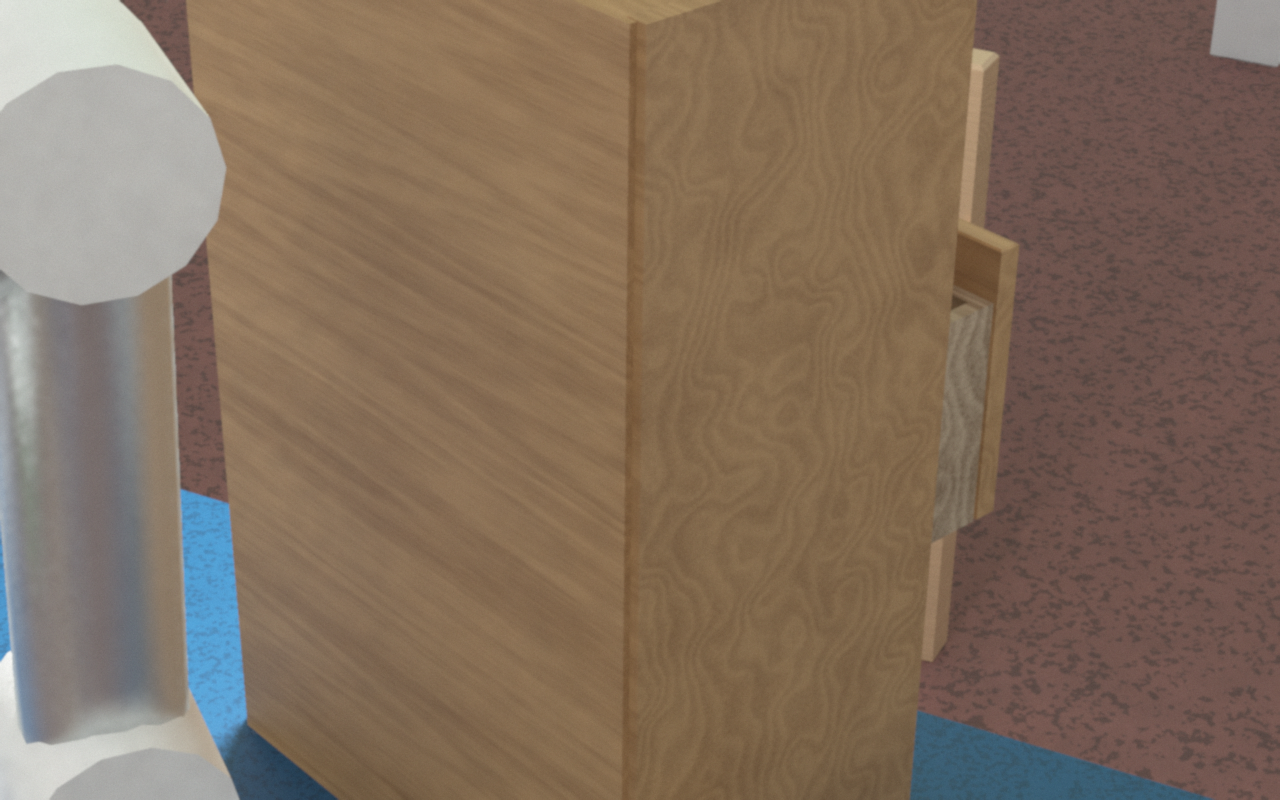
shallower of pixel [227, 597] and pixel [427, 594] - Pixel [427, 594].
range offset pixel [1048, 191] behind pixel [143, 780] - 255.4 centimetres.
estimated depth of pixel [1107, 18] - 418.6 centimetres.
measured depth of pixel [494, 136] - 95.5 centimetres.
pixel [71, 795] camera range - 101.6 centimetres.
